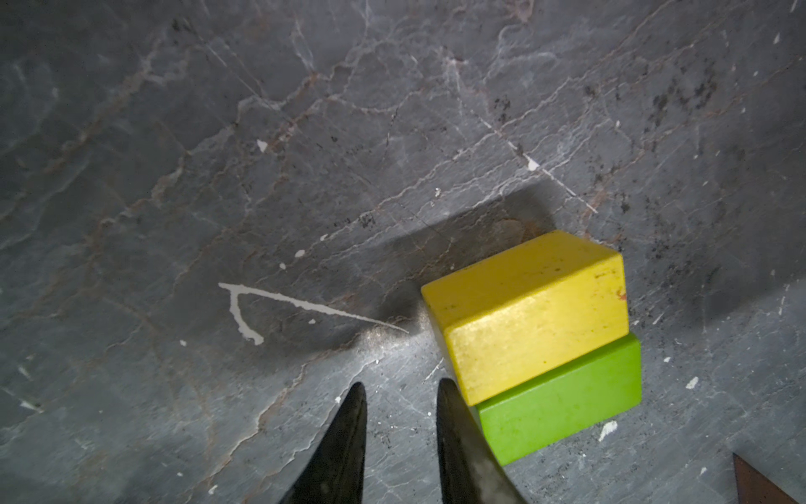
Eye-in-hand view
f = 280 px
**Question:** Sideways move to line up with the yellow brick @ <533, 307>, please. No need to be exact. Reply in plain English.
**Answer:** Roughly 4 cm to the right.

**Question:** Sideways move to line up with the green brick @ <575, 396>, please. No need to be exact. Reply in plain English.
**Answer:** Roughly 6 cm to the right.

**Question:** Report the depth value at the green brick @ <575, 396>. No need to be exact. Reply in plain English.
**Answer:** It's 9 cm away.

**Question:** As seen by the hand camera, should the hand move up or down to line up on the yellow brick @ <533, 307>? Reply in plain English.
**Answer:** Should be up.

